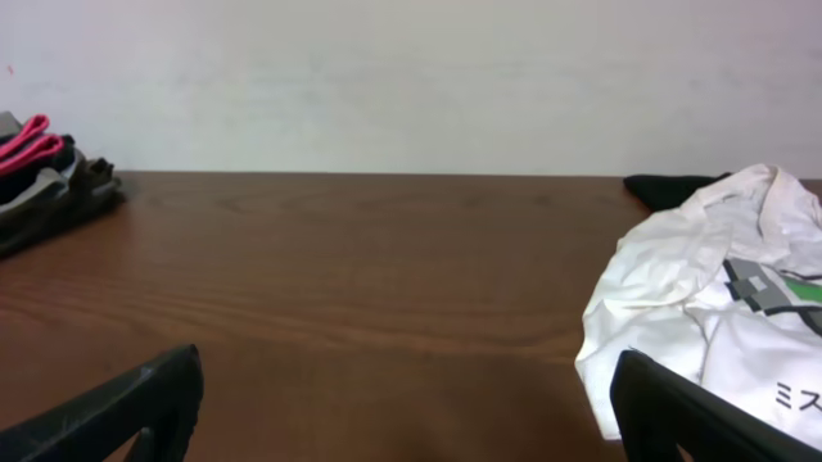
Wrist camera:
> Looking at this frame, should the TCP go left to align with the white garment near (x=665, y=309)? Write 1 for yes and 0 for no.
0
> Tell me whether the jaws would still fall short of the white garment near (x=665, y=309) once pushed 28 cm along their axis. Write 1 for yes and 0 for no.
0
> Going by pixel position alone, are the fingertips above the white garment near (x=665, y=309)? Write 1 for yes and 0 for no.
0
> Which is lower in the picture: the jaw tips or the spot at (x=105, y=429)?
the spot at (x=105, y=429)
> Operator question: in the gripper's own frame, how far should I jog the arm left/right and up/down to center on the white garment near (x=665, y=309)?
right: 20.3 cm and down: 12.3 cm
